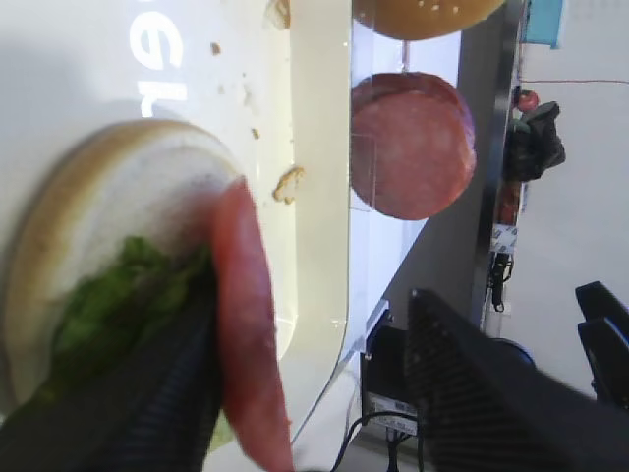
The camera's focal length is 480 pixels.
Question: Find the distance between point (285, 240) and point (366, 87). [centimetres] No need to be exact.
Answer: Close to 8 cm.

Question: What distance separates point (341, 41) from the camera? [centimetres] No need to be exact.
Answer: Estimated at 19 cm.

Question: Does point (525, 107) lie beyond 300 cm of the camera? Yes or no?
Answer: No

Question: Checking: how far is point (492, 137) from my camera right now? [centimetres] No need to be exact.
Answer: The depth is 128 cm.

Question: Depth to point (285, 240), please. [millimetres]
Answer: Close to 221 mm.

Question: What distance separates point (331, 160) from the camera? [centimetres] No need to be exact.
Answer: 21 cm.

